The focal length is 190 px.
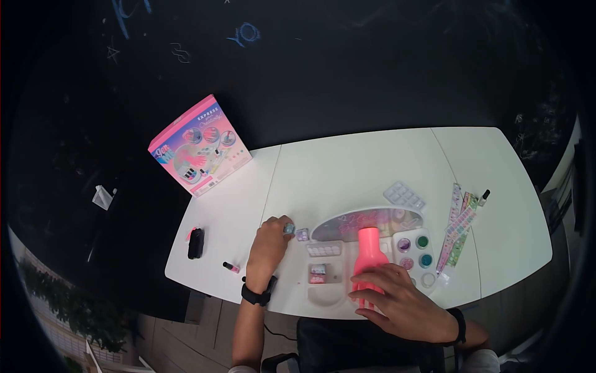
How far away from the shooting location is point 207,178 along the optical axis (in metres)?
0.70

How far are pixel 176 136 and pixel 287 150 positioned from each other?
16.44 inches

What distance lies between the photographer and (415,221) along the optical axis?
0.33 m

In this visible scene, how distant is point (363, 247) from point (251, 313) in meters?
0.26

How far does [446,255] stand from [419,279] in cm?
10.6

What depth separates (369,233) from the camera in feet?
1.16

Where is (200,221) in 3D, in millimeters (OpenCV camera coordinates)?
(-353, 125, 636)

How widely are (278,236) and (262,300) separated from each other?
0.14 metres

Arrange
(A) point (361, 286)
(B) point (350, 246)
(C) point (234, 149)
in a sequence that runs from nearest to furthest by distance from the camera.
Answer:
(A) point (361, 286), (B) point (350, 246), (C) point (234, 149)

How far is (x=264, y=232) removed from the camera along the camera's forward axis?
0.39 meters

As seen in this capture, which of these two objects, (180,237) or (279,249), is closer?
(279,249)

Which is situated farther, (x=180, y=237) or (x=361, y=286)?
(x=180, y=237)

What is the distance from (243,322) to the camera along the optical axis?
315 mm

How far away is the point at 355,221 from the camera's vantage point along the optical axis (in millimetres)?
331

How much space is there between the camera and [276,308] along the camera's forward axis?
1.260ft

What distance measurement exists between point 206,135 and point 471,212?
852 mm

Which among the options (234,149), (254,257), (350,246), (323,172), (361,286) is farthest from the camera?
(234,149)

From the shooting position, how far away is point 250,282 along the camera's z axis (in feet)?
1.10

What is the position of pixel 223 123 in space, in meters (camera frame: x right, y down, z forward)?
(-0.255, -0.224, 0.609)

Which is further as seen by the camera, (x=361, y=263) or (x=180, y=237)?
(x=180, y=237)

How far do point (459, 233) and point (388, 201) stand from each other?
21.6cm

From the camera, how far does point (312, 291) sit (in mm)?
368

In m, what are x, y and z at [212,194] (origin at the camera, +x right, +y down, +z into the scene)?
(-0.325, 0.027, 0.691)
